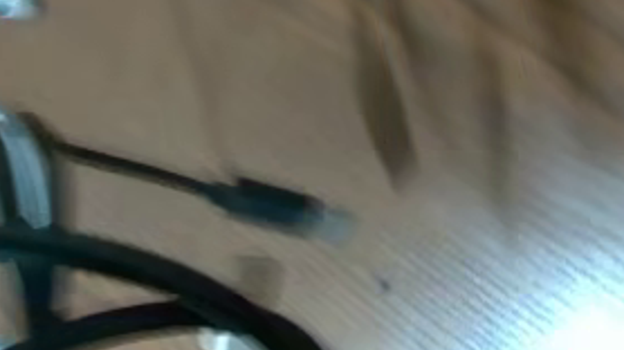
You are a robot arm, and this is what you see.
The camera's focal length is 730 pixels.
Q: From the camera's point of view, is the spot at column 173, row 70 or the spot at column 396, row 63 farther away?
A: spot at column 173, row 70
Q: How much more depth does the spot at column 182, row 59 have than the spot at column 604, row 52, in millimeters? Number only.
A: 115
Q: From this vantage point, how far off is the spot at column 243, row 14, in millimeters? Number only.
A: 276
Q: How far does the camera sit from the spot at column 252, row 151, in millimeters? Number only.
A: 285
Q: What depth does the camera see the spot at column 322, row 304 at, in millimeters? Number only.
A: 272
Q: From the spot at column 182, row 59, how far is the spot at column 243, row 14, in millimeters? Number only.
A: 40
